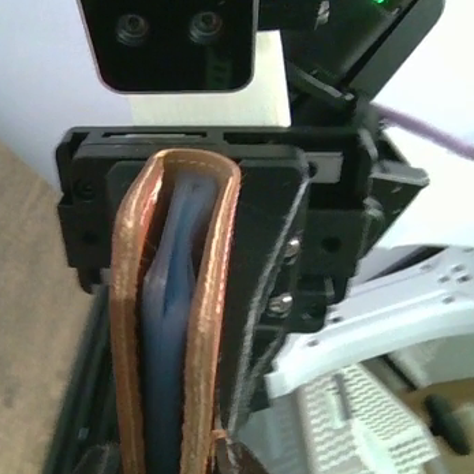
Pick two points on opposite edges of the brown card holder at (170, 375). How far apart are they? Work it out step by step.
True size: about 1.4 cm
Endpoints: (115, 373), (214, 378)
Size in the image = sqrt((214 - 115)^2 + (378 - 373)^2) = 99 px
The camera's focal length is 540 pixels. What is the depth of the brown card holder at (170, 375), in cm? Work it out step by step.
Distance = focal length * true size / size in the image = 540 * 1.4 / 99 = 7.6 cm
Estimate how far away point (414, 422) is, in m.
0.959
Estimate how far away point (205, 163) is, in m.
0.085
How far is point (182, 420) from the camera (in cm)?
7.8
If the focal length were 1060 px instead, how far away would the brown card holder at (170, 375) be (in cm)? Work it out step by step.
Distance = focal length * true size / size in the image = 1060 * 1.4 / 99 = 15.0 cm
